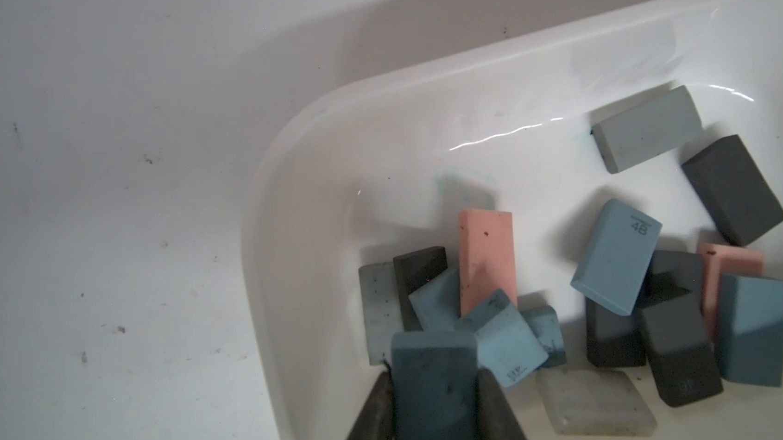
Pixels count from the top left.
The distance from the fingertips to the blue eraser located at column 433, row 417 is 15mm.
